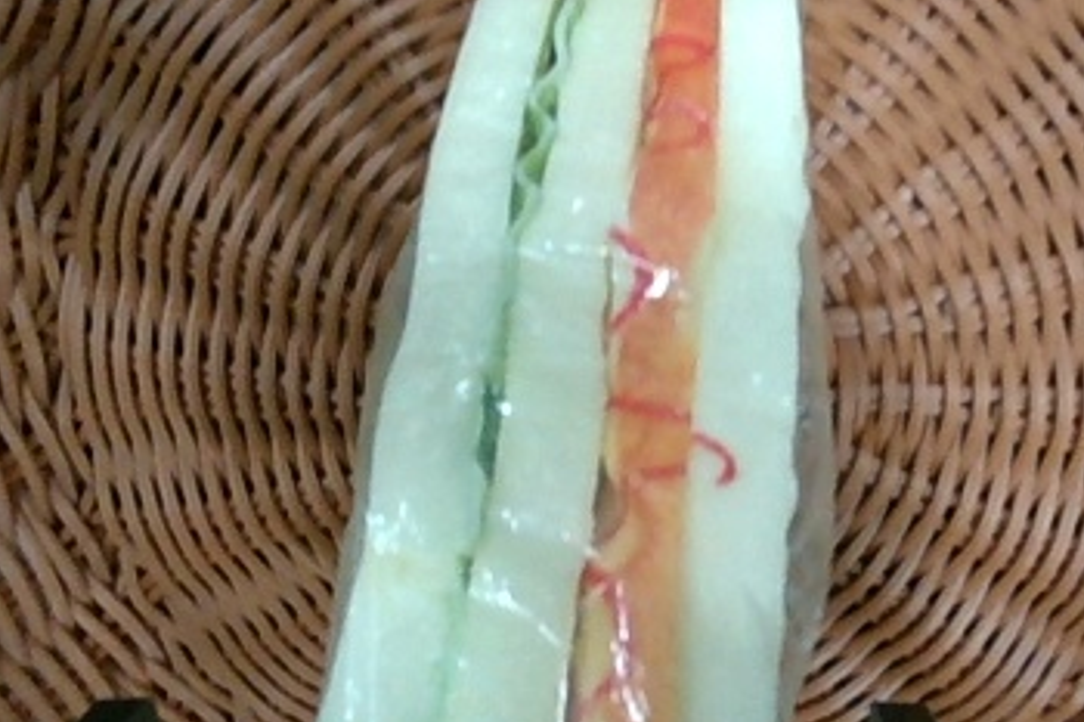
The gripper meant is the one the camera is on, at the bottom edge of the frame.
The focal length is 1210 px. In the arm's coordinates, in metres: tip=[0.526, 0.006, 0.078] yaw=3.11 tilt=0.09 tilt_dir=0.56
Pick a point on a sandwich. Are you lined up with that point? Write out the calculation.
Sandwich: at (605, 441)
Going straight down, the gripper lands at: (523, 720)
Gap right in the image ≈ 0.014 m
Gap up in the image ≈ 0.045 m
Image right, in the arm's axes = (cos(yaw), sin(yaw)) = (cos(3.11), sin(3.11)) = (-1.000, 0.032)
Image up, in the arm's axes = (-sin(yaw), cos(yaw)) = (-0.032, -1.000)
Move = gap right × image right + gap up × image up = 0.014 × (-1.000, 0.032) + 0.045 × (-0.032, -1.000) = (-0.015, -0.045) m
Goal = tip + move = (0.526, 0.006) + (-0.015, -0.045) = (0.511, -0.039) m
Distance to move = √((-0.015)² + (-0.045)²) = 0.047 m
Lined up (within 0.02 m)? 0.047 ≥ 0.02, so no
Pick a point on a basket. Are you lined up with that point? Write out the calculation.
Basket: at (20, 199)
Going straight down, the gripper lands at: (523, 720)
Gap right in the image ≈ -0.100 m
Gap up in the image ≈ 0.065 m
Image right, in the arm's axes = (cos(yaw), sin(yaw)) = (cos(3.11), sin(3.11)) = (-1.000, 0.032)
Image up, in the arm's axes = (-sin(yaw), cos(yaw)) = (-0.032, -1.000)
Move = gap right × image right + gap up × image up = -0.100 × (-1.000, 0.032) + 0.065 × (-0.032, -1.000) = (0.098, -0.068) m
Goal = tip + move = (0.526, 0.006) + (0.098, -0.068) = (0.624, -0.062) m
Distance to move = √(0.098² + (-0.068)²) = 0.119 m
Lined up (within 0.02 m)? 0.119 ≥ 0.02, so no
